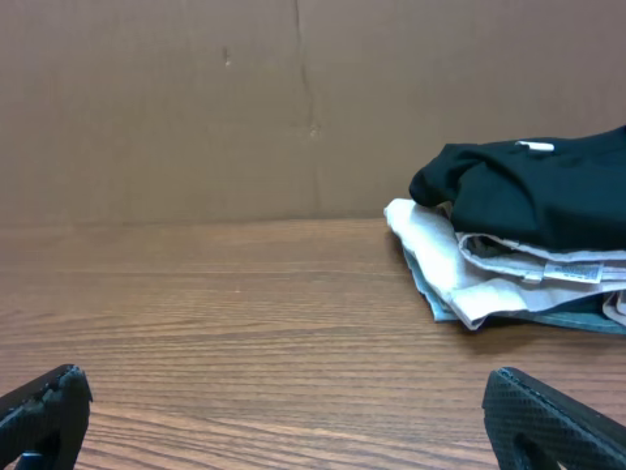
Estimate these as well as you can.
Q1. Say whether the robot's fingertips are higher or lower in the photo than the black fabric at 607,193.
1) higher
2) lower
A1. 2

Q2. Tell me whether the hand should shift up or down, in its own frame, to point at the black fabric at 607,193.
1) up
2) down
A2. 2

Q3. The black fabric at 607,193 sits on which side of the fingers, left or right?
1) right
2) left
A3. 1

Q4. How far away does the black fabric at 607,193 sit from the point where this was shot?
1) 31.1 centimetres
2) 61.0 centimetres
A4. 1

